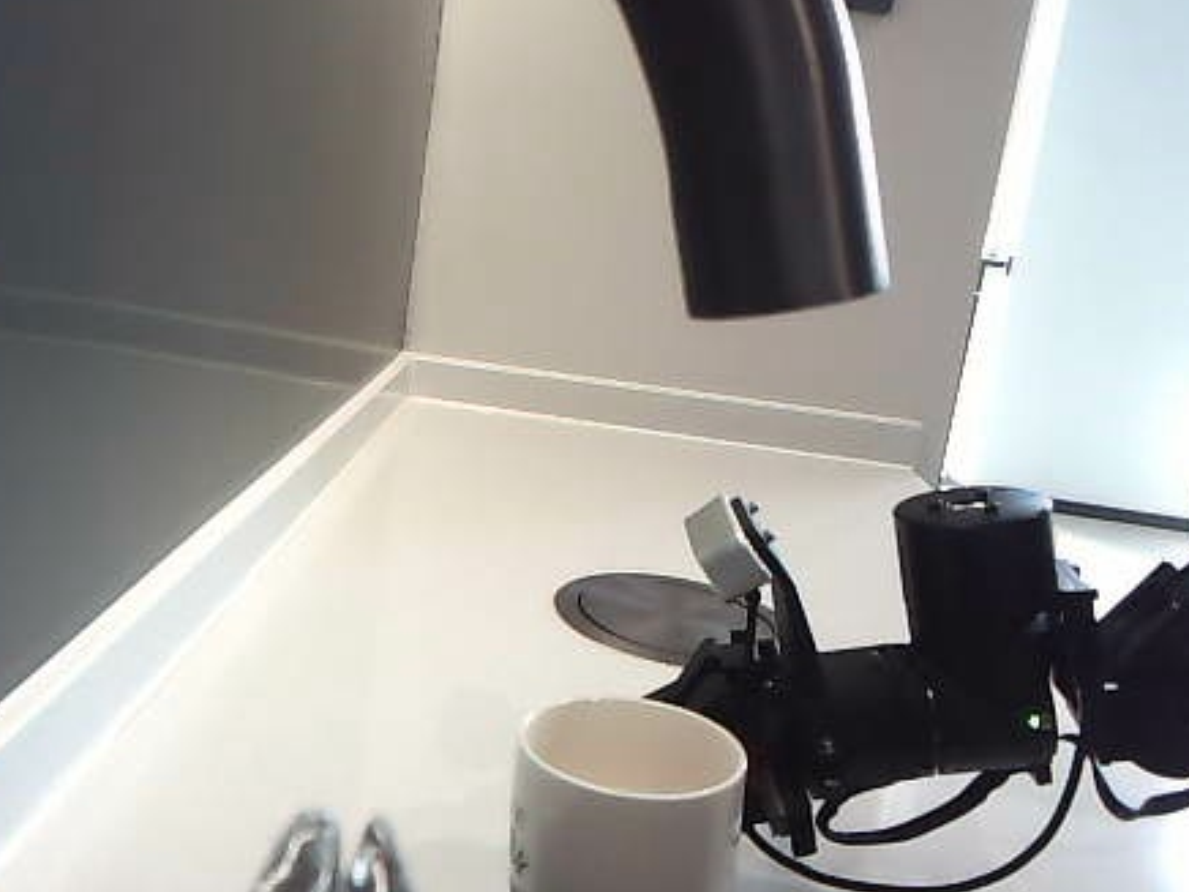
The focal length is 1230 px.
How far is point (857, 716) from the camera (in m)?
0.516
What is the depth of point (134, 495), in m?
0.664
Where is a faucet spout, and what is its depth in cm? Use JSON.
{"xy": [729, 45], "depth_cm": 13.8}
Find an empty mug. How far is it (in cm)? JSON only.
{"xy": [628, 857], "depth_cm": 44.1}
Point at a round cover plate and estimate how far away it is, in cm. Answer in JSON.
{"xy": [639, 612], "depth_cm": 84.9}
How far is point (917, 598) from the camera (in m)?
0.523
